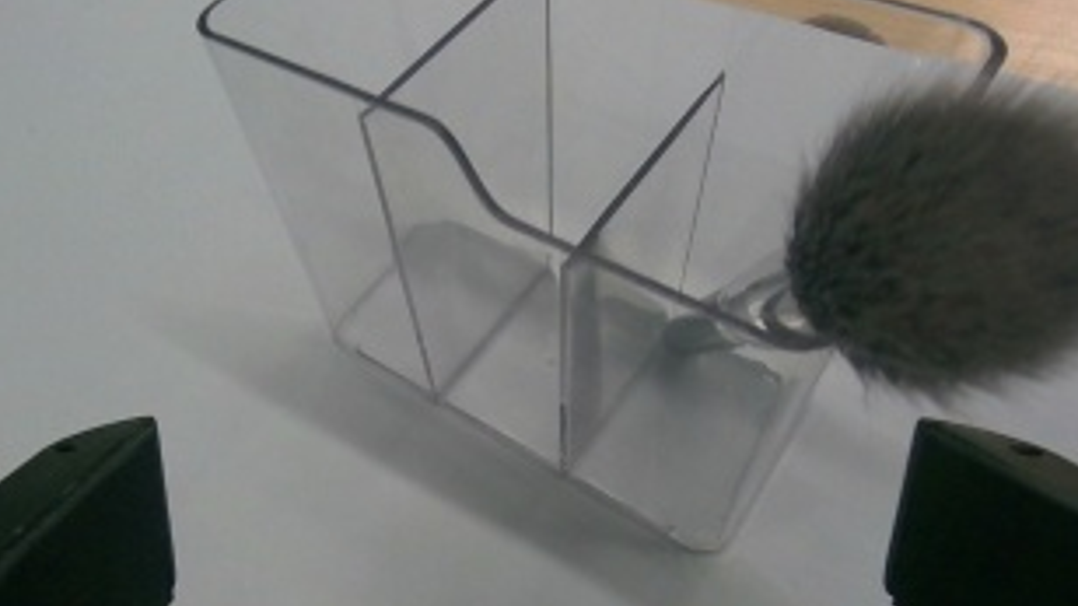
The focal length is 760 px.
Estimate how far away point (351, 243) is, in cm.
17.0
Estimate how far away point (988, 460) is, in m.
0.080
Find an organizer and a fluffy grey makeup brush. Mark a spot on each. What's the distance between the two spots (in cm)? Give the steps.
Organizer: pixel (533, 152), depth ≈ 19.7 cm
Fluffy grey makeup brush: pixel (967, 204), depth ≈ 6.4 cm
Gap across the image ≈ 5.5 cm
Depth gap = 19.7 − 6.4 = 13.3 cm
Straight-line distance = √(gap across the image² + depth gap²) = √(5.5² + 13.3²) = 14.4 cm
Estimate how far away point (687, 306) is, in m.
0.115
